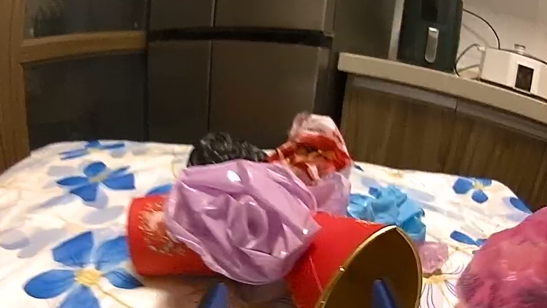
- Distance of the red paper cup at (330, 282) relative to the lilac plastic bag at (244, 214) (cm)? Answer in JSON.
- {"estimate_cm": 5.1}
- What's the actual width across the lilac plastic bag at (244, 214) (cm)? Answer in JSON.
- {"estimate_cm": 7.4}
- what is distance of the red paper cup at (330, 282) to the camera
Report lengths in cm. Answer in JSON.
- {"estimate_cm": 13.9}
- What's the camera depth reading for the lilac plastic bag at (244, 214) (cm)? Answer in JSON.
- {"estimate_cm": 15.6}
